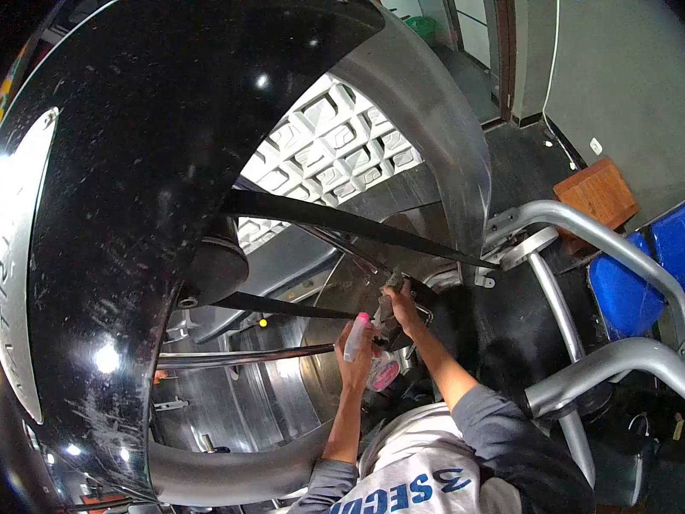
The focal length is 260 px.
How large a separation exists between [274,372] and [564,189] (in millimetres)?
1960

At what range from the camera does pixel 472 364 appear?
3.765ft

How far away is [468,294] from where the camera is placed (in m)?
1.223

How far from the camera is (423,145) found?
0.881 ft

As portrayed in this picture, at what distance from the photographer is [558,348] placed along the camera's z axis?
35.69 inches

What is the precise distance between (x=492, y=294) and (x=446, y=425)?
0.968 metres

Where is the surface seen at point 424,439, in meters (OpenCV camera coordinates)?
(0.143, 0.327, 0.373)

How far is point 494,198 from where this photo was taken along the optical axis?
1.311 m

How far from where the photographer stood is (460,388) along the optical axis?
0.381 metres

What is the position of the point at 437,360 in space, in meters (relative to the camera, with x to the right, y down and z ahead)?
(0.172, 0.190, 0.434)

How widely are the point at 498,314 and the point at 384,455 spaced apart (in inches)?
40.05

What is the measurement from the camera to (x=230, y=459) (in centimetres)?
24.4

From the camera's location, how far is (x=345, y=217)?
234 millimetres

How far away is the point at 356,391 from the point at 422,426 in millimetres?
160

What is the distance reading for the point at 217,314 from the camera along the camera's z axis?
1207 mm

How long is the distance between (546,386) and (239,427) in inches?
85.08

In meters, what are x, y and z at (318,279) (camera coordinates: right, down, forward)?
(-0.137, 0.127, 1.464)
